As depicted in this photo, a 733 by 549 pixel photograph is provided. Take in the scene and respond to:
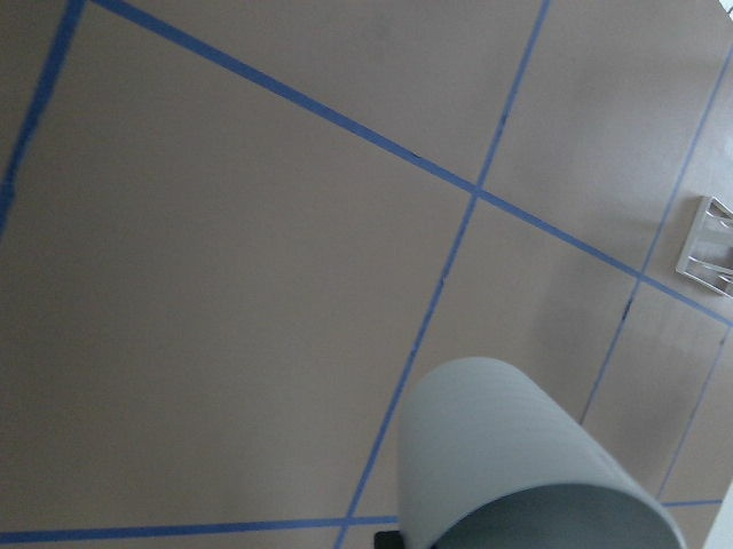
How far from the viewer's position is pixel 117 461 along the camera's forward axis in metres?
0.43

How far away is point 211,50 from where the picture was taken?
0.40 meters

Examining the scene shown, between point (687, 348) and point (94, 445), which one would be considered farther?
point (687, 348)

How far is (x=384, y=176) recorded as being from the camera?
0.51 meters

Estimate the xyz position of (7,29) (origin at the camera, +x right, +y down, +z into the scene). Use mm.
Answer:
(-222, -154, 326)

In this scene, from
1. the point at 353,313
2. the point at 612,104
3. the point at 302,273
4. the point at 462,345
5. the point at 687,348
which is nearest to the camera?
the point at 302,273

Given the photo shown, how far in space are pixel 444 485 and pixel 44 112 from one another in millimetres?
344

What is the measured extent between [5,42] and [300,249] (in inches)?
9.97

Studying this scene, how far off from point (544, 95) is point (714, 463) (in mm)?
1052

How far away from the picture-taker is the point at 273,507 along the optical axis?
0.53m

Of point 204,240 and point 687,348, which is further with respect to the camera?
point 687,348

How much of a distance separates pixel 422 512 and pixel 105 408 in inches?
13.24

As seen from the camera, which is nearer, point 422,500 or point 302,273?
point 422,500

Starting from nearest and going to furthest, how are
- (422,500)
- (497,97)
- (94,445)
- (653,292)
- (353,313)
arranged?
(422,500) → (94,445) → (353,313) → (497,97) → (653,292)

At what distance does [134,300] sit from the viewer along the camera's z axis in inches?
16.06

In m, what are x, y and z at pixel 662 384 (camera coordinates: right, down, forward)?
(0.529, 0.193, 0.952)

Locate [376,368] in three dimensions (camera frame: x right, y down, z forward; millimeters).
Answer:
(10, 96, 561)

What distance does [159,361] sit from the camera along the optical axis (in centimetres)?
43.1

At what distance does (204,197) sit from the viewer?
0.42 meters

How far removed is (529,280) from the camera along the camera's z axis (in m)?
0.67

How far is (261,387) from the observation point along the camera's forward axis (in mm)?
489

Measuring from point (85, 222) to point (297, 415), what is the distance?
26.1 cm

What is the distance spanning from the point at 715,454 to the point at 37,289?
4.478 ft
